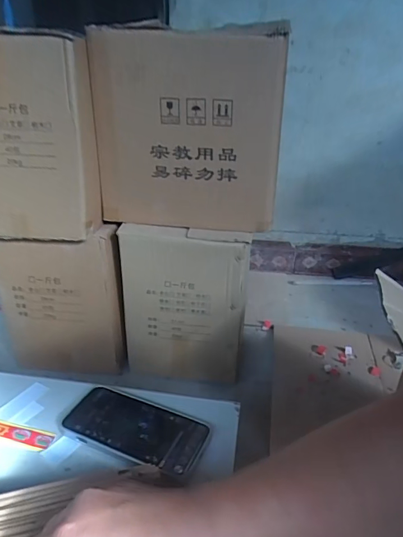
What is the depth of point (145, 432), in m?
0.47
